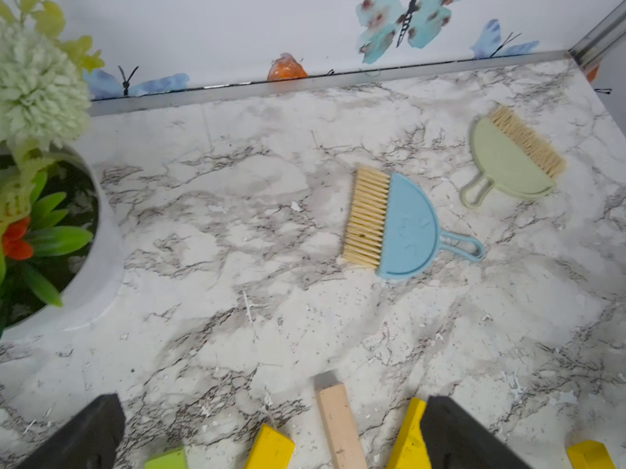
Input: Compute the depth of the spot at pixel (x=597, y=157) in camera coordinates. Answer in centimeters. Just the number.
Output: 50.3
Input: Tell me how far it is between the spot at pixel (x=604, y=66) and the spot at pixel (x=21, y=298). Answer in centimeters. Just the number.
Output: 79.7
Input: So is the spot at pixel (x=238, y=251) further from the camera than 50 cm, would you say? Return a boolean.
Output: False
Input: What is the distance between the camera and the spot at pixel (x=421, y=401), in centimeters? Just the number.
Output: 31.2
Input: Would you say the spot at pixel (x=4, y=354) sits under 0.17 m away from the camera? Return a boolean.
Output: False
